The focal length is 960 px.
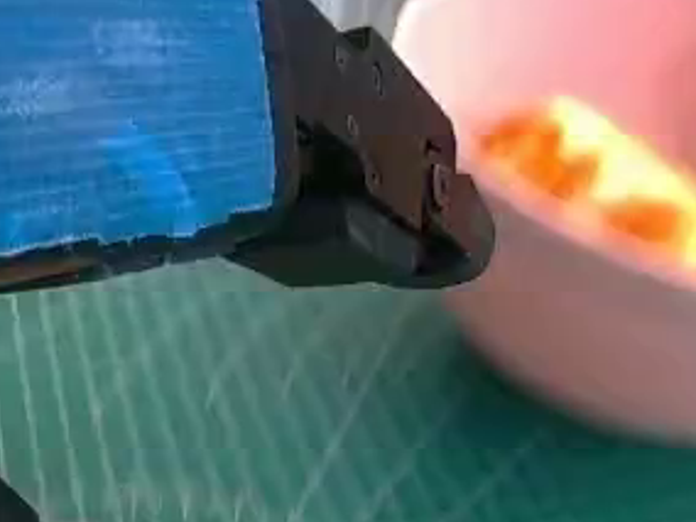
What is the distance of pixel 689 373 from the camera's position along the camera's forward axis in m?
0.23

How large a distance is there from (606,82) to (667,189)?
7.4cm

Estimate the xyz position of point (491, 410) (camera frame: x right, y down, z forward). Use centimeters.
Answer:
(4.5, 4.8, 30.6)

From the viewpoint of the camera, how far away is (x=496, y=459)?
29.0 centimetres

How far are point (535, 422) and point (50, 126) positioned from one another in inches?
10.19

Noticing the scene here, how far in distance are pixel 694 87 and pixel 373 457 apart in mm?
185

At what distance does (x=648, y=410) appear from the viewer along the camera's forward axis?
0.25 meters

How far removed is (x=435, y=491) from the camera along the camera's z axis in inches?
10.90

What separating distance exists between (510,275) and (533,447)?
0.246 feet

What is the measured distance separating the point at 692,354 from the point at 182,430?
143 millimetres

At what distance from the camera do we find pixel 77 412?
11.06 inches

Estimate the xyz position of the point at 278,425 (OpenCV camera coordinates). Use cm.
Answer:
(-2.1, 5.0, 28.8)

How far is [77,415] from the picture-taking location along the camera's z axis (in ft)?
0.92

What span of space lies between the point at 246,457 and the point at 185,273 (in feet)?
0.28

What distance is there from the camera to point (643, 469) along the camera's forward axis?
296 mm

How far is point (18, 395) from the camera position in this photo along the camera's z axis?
11.14 inches

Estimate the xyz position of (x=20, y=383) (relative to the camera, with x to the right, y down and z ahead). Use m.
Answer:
(-0.101, 0.037, 0.287)

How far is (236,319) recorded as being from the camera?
0.32 meters
